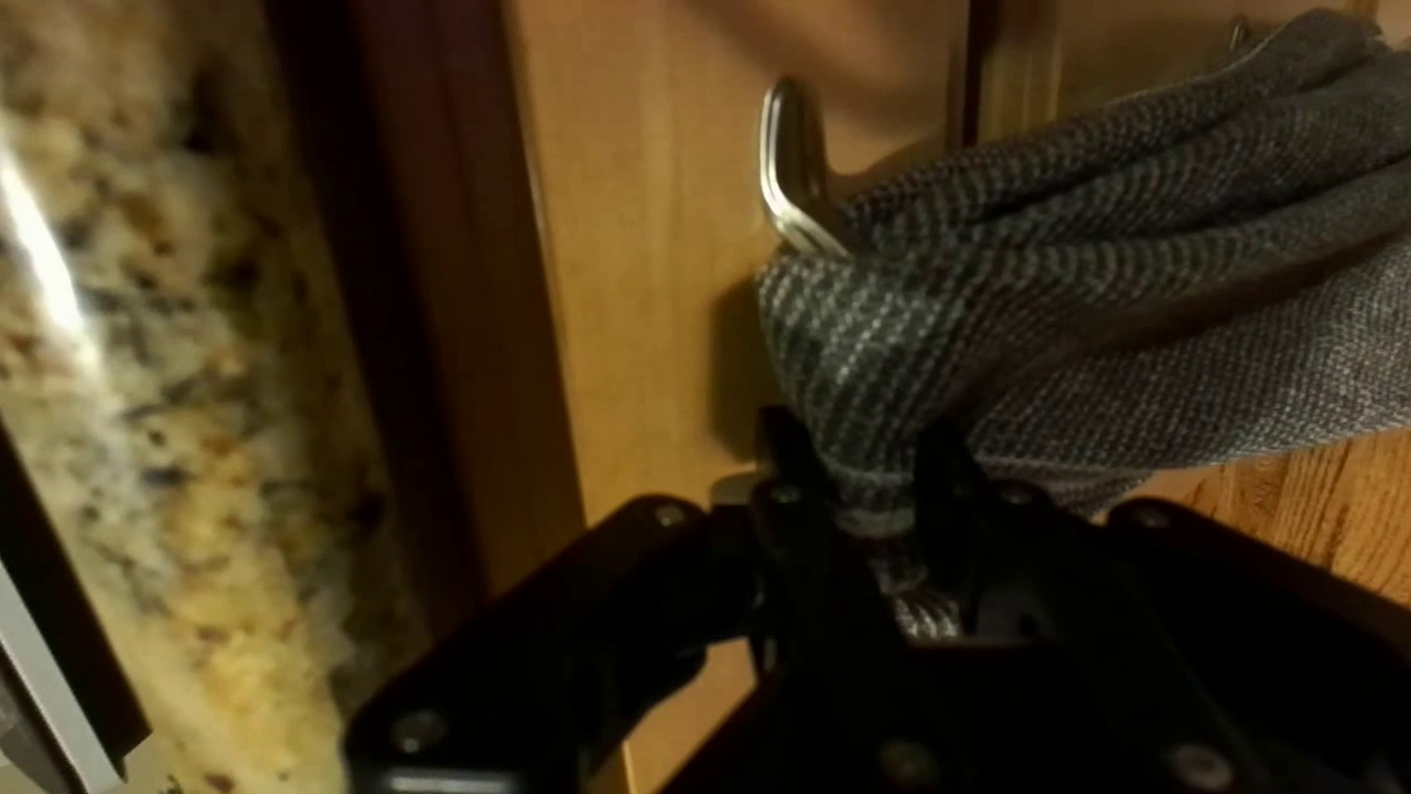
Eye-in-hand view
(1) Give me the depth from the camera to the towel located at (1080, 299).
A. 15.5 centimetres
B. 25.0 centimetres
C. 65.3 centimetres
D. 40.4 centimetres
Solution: A
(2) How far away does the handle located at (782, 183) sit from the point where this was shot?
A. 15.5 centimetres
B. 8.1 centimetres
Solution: A
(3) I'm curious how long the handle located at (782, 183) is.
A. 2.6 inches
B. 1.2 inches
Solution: B
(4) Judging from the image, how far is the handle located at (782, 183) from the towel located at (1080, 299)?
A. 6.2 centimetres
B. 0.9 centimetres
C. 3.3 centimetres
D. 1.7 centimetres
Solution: A
